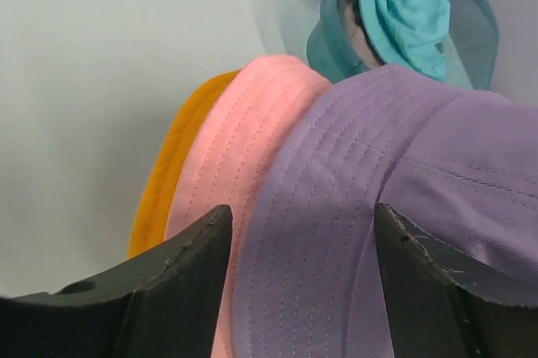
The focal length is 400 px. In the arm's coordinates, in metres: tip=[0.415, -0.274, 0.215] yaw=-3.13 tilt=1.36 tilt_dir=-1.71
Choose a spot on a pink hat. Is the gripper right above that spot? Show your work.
Pink hat: at (232, 174)
Spot straight below the gripper: (294, 217)
Offset right in the picture ≈ -0.021 m
Offset up in the picture ≈ 0.018 m
Picture right, in the arm's axes = (cos(yaw), sin(yaw)) = (cos(-3.13), sin(-3.13)) = (-1.000, -0.012)
Picture up, in the arm's axes = (-sin(yaw), cos(yaw)) = (0.012, -1.000)
Move = offset right · picture right + offset up · picture up = -0.021 · (-1.000, -0.012) + 0.018 · (0.012, -1.000) = (0.021, -0.018) m
Target = tip + move = (0.415, -0.274) + (0.021, -0.018) = (0.436, -0.292) m
Distance to move = √(0.021² + (-0.018)²) = 0.028 m
Lined up (within 0.02 m)? 0.028 ≥ 0.02, so no
